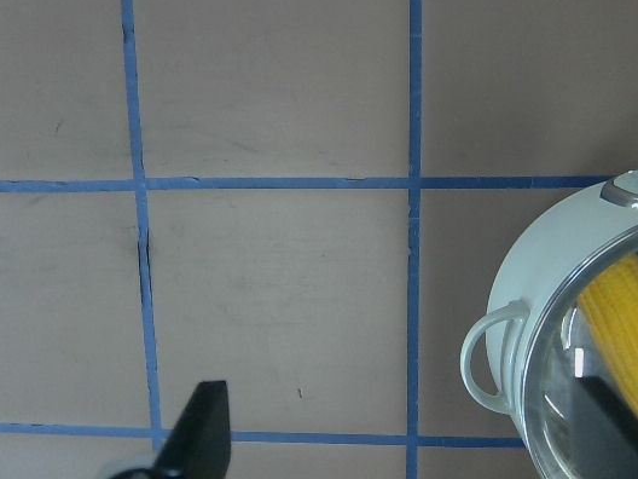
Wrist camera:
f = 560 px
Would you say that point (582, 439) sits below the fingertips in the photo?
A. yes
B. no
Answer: A
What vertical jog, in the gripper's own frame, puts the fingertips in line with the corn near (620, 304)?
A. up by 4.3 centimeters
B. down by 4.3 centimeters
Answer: B
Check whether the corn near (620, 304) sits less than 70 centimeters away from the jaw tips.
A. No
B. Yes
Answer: B
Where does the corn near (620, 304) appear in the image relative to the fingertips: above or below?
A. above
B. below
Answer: A
